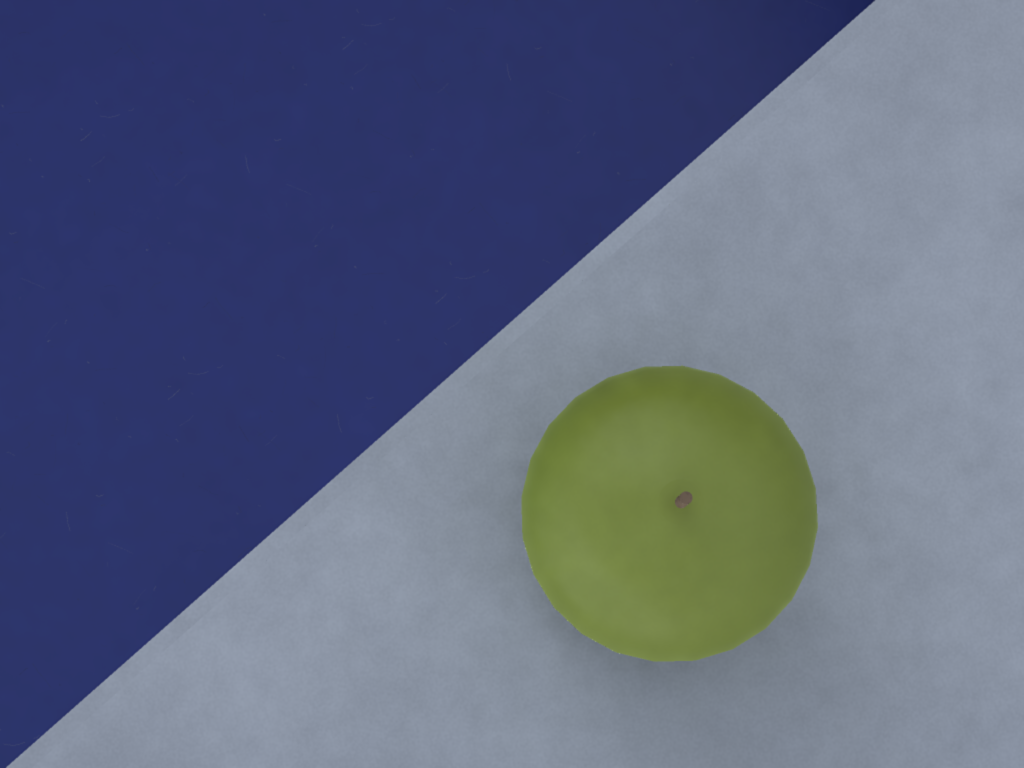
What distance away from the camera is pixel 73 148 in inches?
41.40

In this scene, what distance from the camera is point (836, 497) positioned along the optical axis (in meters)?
0.405

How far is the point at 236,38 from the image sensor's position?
1062 mm

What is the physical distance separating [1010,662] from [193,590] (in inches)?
26.96

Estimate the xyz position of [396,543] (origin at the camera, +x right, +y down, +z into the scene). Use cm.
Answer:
(-2.7, 3.7, 40.3)

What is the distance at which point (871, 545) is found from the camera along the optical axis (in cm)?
40.3

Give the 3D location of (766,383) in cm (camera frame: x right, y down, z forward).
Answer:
(6.0, 0.0, 40.9)

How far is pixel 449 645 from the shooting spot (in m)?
0.400

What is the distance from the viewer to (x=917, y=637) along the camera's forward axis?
40.0 centimetres

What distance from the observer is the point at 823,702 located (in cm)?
39.8

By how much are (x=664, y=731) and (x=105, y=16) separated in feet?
2.583

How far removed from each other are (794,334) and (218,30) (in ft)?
2.385

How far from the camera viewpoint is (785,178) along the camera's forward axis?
41.6 cm

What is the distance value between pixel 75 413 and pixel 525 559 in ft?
2.223

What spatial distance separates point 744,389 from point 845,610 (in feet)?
0.221

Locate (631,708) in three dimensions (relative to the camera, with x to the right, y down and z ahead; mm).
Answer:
(27, 75, 398)

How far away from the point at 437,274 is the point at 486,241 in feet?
0.117

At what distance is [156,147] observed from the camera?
1.052 meters
